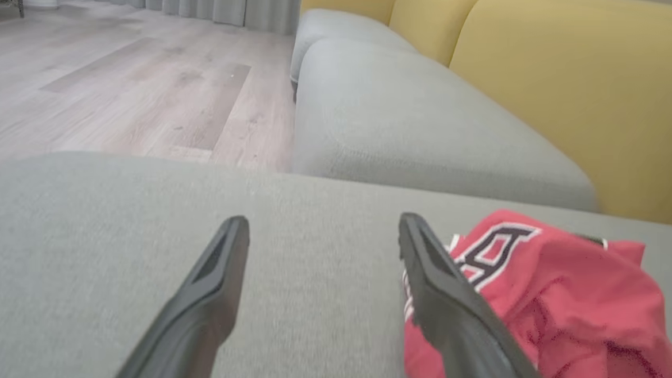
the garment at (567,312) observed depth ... 0.198 meters.
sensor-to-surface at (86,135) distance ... 1.188 meters.
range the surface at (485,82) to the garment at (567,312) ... 1.274 meters.
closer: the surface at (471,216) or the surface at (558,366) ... The surface at (558,366).
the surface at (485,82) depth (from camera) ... 1.334 meters.
